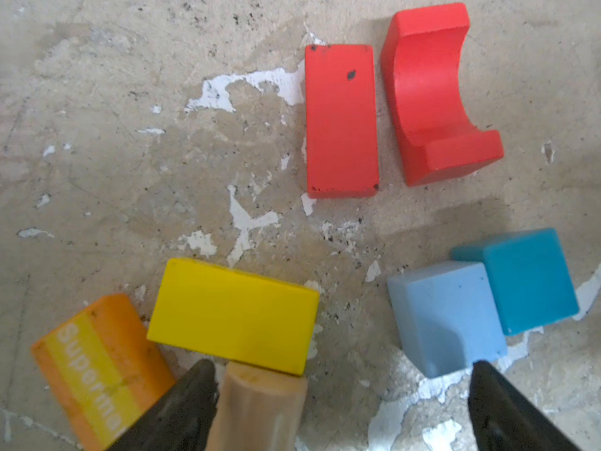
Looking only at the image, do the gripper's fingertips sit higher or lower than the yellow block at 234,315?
lower

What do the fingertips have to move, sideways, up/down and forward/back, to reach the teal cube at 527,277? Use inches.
2.6 to the right / 0.7 up / 0.9 forward

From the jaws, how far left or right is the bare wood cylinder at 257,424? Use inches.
1.0 to the left

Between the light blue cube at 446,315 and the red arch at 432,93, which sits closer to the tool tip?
light blue cube

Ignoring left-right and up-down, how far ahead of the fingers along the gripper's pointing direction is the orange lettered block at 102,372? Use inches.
0.4

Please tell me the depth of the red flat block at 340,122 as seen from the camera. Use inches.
4.9

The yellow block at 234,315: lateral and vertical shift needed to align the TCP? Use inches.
1.5 to the left / 0.1 up

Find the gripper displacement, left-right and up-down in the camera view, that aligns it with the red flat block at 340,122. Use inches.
0.0 to the right / 2.4 up

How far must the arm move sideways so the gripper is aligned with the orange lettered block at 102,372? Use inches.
3.3 to the left

